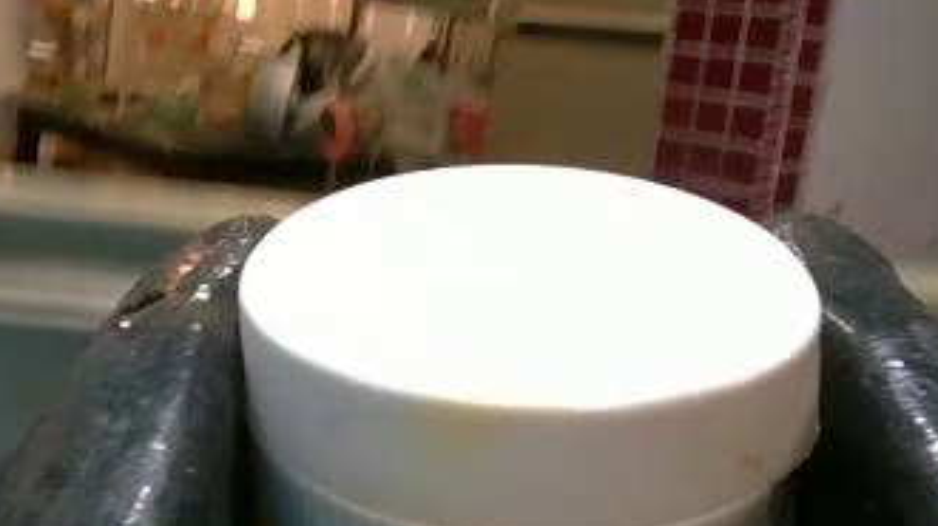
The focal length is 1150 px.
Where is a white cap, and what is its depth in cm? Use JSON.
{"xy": [535, 379], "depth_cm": 6.2}
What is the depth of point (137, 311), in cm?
7.7
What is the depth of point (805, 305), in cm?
7.0
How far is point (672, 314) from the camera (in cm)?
6.9
